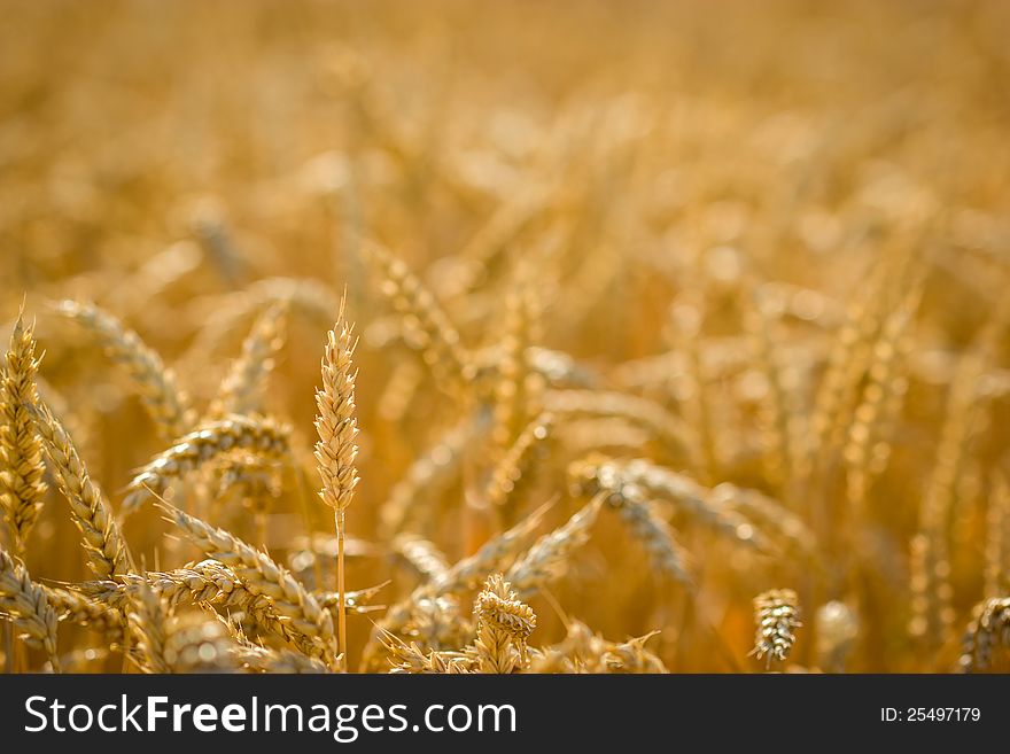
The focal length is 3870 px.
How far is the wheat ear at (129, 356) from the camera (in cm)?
147.3
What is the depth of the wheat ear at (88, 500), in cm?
139.0
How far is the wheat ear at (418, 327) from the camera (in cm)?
151.8
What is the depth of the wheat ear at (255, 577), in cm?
137.2
